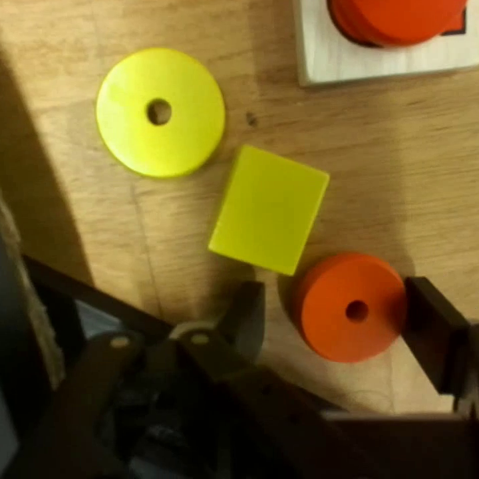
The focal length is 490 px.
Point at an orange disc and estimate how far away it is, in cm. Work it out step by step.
Position in the image: (334, 310)
Edges: (348, 363), (354, 252)
Span in the image = √((354 - 348)² + (363 - 252)²) = 111 px
True span ≈ 3.6 cm
Distance from the camera = focal length × true span / span in the image = 490 × 3.6 / 111 = 15.9 cm
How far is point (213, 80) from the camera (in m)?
0.138
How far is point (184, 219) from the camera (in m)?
0.155
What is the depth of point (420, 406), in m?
0.179
